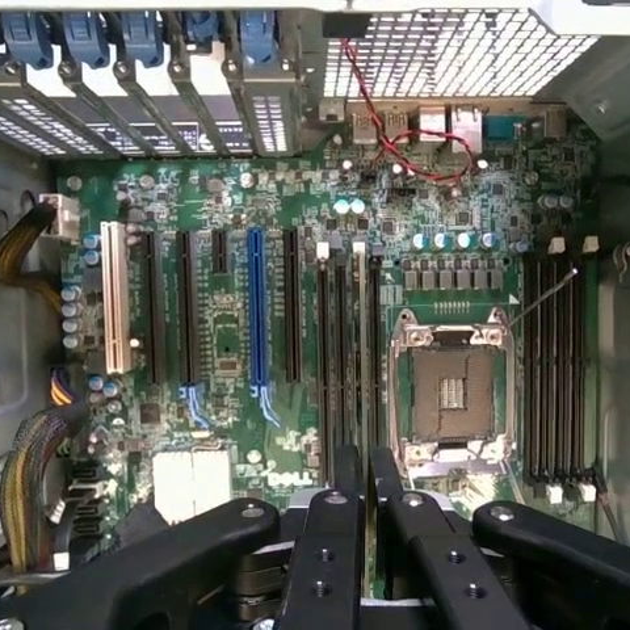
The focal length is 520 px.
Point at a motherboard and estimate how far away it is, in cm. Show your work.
Position in the image: (268, 314)
Edges: (63, 329), (594, 320)
Apparent size = sqrt((594 - 63)**2 + (329 - 320)**2) = 531 px
True size ~ 31.9 cm
Distance from the camera = focal length * true size / apparent size = 520 * 31.9 / 531 = 31.2 cm
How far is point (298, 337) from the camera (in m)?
0.304
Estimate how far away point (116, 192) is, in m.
0.303
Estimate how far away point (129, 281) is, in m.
0.306
